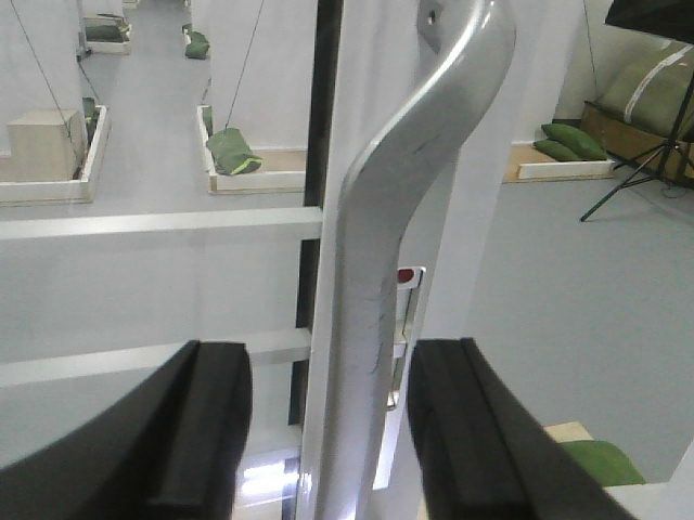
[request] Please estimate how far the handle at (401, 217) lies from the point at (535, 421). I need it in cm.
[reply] 14.6
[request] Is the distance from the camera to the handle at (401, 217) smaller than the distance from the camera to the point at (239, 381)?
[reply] No.
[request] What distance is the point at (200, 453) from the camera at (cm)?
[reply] 8.5
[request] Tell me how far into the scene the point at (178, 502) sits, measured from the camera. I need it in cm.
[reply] 7.7
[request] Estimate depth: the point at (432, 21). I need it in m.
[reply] 0.257
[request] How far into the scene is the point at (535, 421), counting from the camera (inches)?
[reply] 3.6
